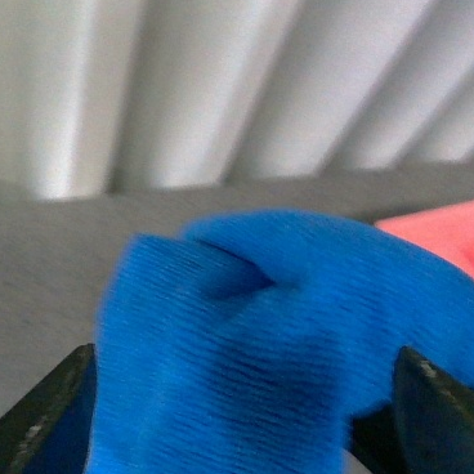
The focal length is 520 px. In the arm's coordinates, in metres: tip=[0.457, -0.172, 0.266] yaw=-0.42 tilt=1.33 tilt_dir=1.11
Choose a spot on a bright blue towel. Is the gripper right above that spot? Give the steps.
Bright blue towel: pixel (251, 331)
Going straight down, the gripper lands at: (207, 426)
Offset right in the image ~ 0.008 m
Offset up in the image ~ 0.018 m
Image right, in the arm's axes = (cos(yaw), sin(yaw)) = (cos(-0.42), sin(-0.42)) = (0.913, -0.408)
Image up, in the arm's axes = (-sin(yaw), cos(yaw)) = (0.408, 0.913)
Move = offset right * image right + offset up * image up = 0.008 * (0.913, -0.408) + 0.018 * (0.408, 0.913) = (0.015, 0.013) m
Target = tip + move = (0.457, -0.172) + (0.015, 0.013) = (0.472, -0.159) m
Length of the move = sqrt(0.015**2 + 0.013**2) = 0.01985 m
Lined up (within 0.02 m)? 0.01985 < 0.02, so yes
